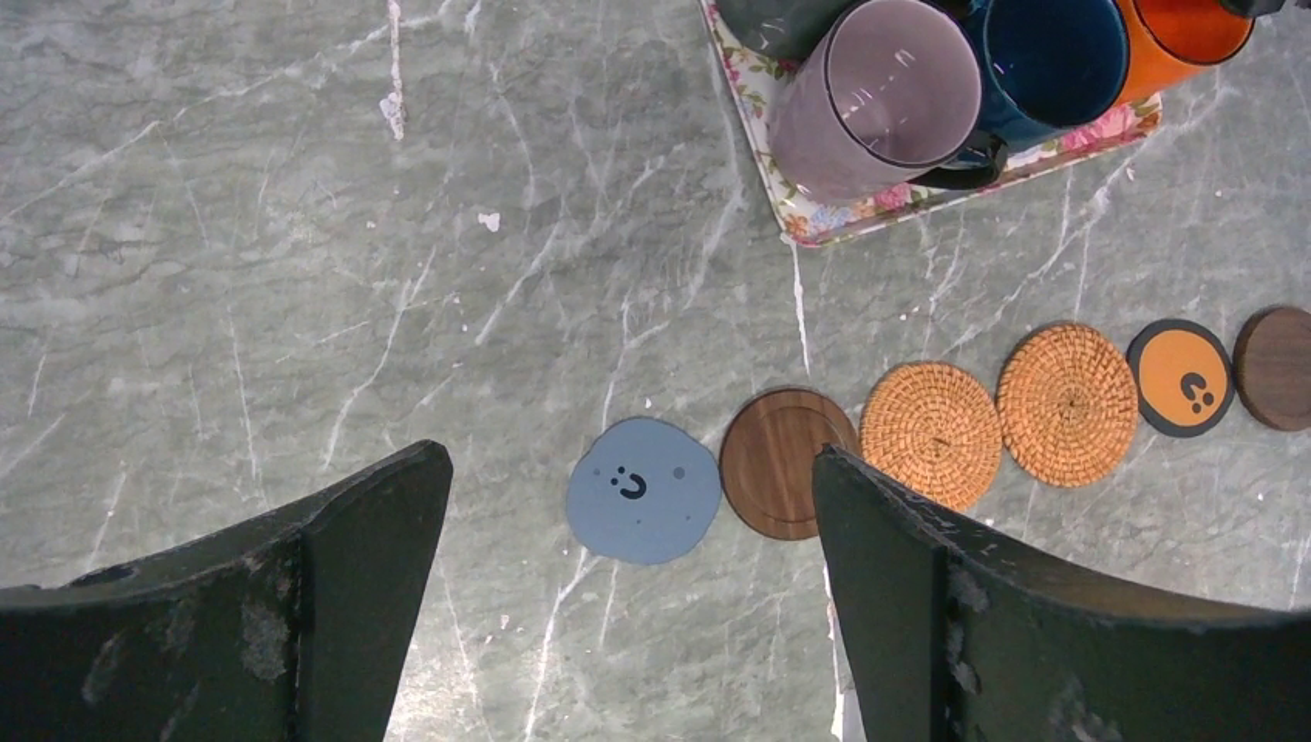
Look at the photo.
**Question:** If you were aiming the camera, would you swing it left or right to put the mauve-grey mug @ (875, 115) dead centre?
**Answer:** right

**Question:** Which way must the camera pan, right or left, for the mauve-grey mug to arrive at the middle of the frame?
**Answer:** right

